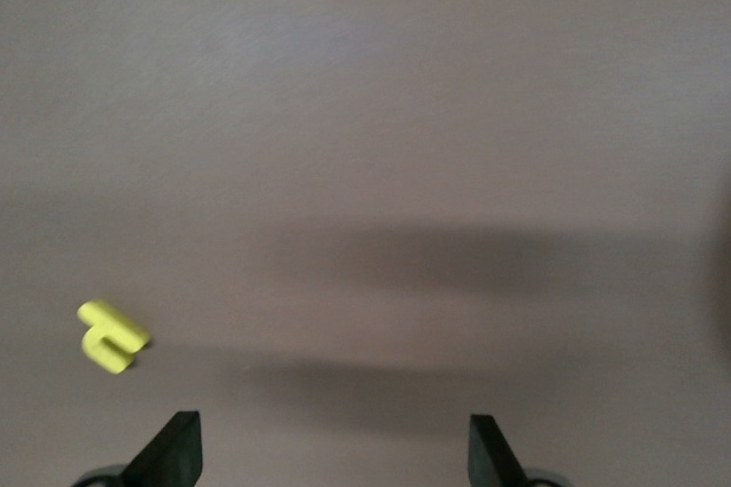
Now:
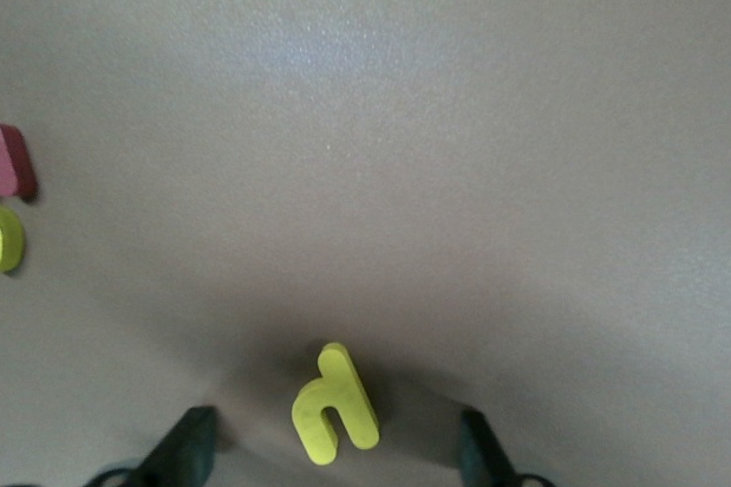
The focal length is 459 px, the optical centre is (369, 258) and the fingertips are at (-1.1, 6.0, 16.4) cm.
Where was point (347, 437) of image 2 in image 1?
[123, 347]
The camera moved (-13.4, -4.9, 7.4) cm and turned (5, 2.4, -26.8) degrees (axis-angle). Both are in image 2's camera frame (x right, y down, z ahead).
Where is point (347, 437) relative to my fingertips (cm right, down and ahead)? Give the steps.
Same point in image 1: (123, 347)
Lens distortion: small
Without the rotation = (123, 347) rotated by (-5, -2.4, 26.8) degrees = (72, 260)
Disparity in x = 72 - 347 = -275 px
Pixels from centre = 72 - 369 = -297 px
Depth = (focal length * move right - pixels from centre * move ahead) / disparity = (459 * (-13.4) - (-297) * 7.4) / (-275) = (-6150.6 - (-2197.8)) / (-275) = -3952.8 / (-275) = 14.4 cm
Right of the camera = (x - centre x) * depth / focal length = (347 - 369) * 14.4 / 459 = -0.7 cm
Down from the camera = (y - centre y) * depth / focal length = (437 - 258) * 14.4 / 459 = 5.6 cm
Offset = (right, down, depth) - fingertips = (-0.7, 5.6, 14.4) - (-1.1, 6.0, 16.4) = (0.4, -0.4, -2.0) cm
Between the fingers? yes
